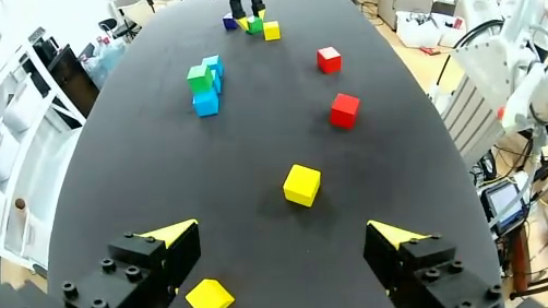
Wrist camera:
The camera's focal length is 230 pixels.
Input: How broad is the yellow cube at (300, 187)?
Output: ~3.3 cm
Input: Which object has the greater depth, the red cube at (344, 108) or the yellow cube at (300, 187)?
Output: the red cube
